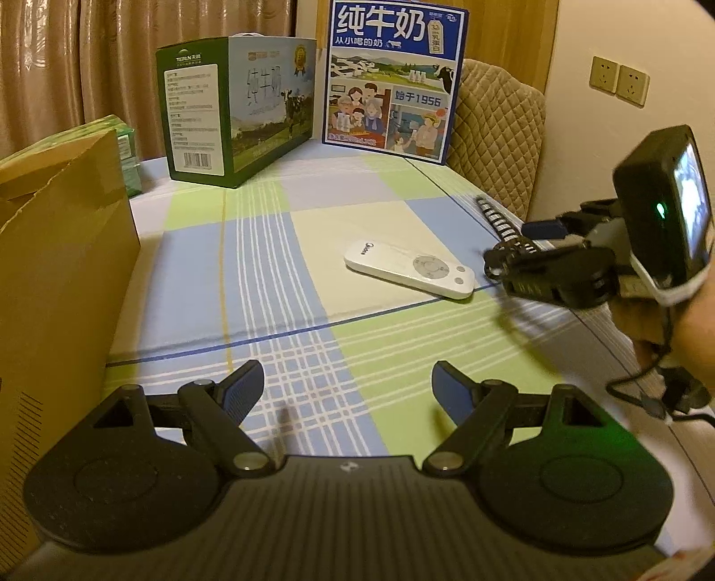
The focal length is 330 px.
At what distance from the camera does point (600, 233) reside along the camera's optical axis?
0.574 ft

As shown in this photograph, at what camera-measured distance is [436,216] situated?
0.39 metres

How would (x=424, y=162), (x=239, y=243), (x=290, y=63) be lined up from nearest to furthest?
(x=239, y=243)
(x=290, y=63)
(x=424, y=162)

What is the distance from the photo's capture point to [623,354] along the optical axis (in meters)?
0.23

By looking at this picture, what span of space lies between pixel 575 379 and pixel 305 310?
0.22m

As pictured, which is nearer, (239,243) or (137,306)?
(137,306)

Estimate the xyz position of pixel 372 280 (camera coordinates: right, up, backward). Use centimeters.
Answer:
(2.0, 0.3, -28.4)

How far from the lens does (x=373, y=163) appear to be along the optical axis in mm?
510

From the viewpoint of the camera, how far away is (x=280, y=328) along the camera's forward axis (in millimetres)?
236

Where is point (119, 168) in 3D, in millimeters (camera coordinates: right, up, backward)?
(-207, 105, -235)

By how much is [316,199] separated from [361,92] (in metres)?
0.25

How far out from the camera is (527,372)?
0.703 feet

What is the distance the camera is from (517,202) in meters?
0.78

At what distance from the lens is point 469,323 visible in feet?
0.82

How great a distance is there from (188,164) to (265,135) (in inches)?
4.63

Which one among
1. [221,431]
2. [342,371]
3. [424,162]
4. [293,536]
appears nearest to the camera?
[293,536]

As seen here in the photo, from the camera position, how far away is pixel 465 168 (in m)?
0.68

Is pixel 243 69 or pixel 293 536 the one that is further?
pixel 243 69

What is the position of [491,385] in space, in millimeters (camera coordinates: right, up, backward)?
(45, -32, -96)

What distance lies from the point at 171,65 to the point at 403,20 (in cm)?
34.8

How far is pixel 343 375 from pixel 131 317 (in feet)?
0.57

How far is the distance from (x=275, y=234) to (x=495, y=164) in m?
0.61

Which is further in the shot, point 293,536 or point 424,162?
point 424,162
